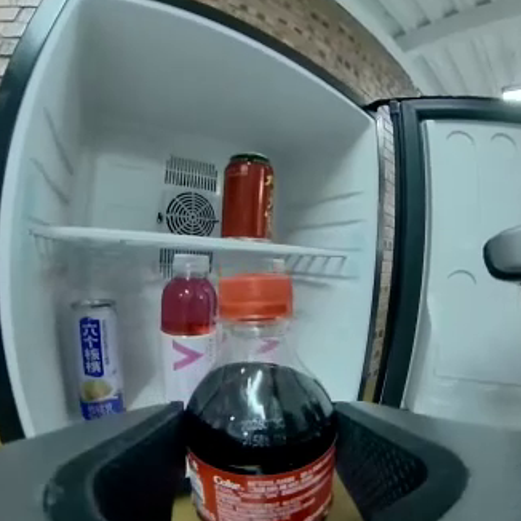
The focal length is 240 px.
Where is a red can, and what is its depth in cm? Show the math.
Location: (250, 195)
Endpoints: (222, 194), (273, 197)
Size in pixels = sqrt((273 - 222)^2 + (197 - 194)^2) = 51 px
Physical size: about 6.3 cm
Depth = focal length * physical size / size in pixels = 240 * 6.3 / 51 = 29.6 cm
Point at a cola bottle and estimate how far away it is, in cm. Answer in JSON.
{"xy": [259, 478], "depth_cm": 8.1}
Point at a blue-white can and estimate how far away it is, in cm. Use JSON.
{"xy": [99, 355], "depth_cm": 21.3}
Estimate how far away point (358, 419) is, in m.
0.09
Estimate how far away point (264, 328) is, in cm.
10.1
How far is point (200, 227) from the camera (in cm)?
37.3
